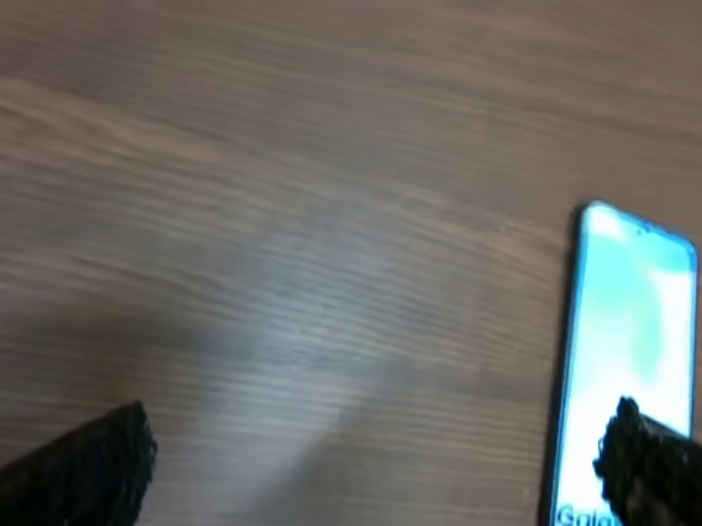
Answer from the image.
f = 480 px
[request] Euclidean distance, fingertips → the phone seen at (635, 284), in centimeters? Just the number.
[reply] 18.2
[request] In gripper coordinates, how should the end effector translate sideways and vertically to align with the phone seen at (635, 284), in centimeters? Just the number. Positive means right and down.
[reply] 12.1, 3.7
